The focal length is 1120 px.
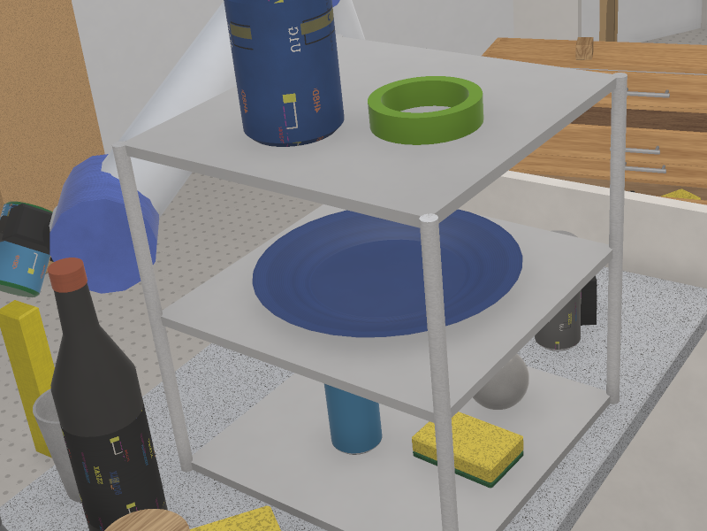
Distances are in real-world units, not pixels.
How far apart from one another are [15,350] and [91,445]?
146.7cm

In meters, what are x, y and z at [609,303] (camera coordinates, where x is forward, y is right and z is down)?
(1.146, 0.261, 0.038)

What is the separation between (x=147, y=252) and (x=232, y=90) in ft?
0.59

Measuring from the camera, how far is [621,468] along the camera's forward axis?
159.8cm

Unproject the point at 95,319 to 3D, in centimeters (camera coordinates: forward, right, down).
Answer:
(97.2, -22.3, 4.6)

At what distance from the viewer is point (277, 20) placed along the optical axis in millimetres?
899

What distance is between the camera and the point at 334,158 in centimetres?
92.6

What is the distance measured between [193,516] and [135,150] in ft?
1.21

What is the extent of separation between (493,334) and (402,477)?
0.667 ft

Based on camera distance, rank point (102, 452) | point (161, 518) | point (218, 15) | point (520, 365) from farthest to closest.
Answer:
1. point (218, 15)
2. point (520, 365)
3. point (102, 452)
4. point (161, 518)

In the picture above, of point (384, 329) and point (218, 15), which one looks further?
point (218, 15)

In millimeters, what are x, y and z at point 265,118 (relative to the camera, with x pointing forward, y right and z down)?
(944, -74, -124)

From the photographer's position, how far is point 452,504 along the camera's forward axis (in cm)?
94.0

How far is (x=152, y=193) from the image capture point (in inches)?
46.15

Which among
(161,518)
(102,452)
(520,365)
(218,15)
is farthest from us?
(218,15)

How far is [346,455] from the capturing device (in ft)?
3.79

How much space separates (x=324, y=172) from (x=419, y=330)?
0.17 metres

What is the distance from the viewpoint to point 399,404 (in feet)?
3.05

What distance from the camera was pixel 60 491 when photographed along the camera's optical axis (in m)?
1.16

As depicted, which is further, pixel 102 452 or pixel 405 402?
pixel 102 452

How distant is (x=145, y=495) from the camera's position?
1037 millimetres

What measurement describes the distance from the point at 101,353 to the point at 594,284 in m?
0.61

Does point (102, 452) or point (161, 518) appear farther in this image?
point (102, 452)
